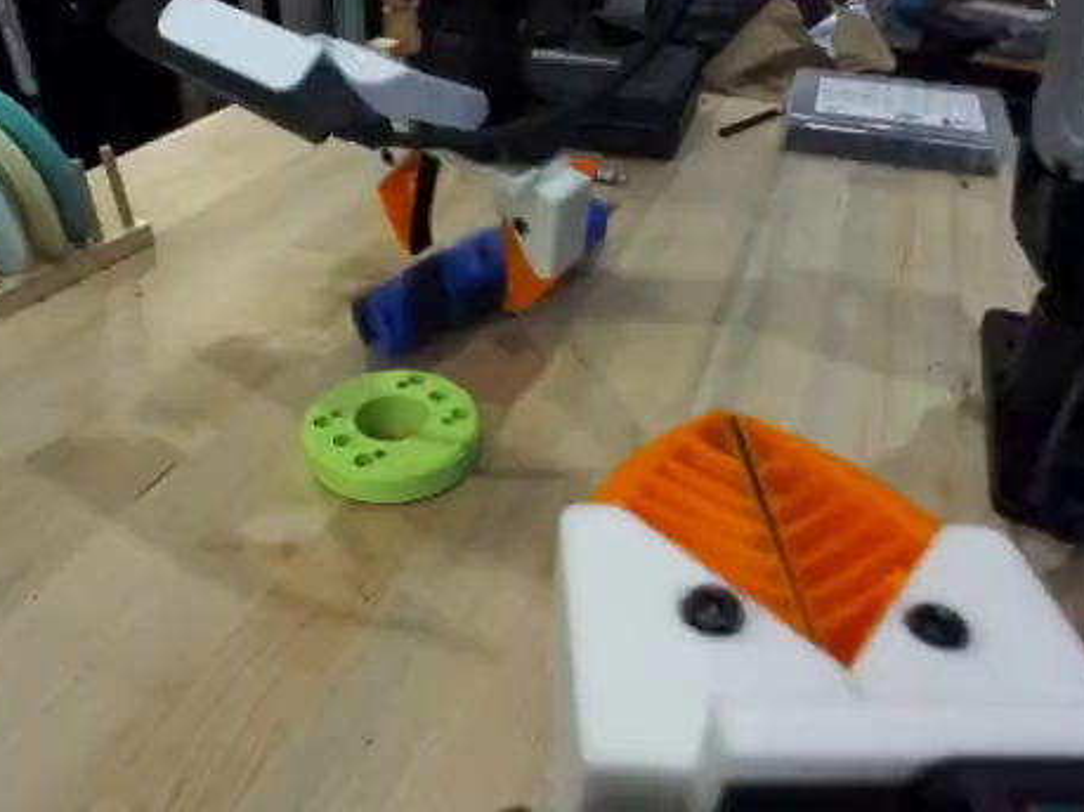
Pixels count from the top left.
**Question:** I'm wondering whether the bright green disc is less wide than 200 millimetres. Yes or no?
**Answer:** yes

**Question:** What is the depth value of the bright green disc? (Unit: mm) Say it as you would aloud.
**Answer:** four hundred fifty-two millimetres

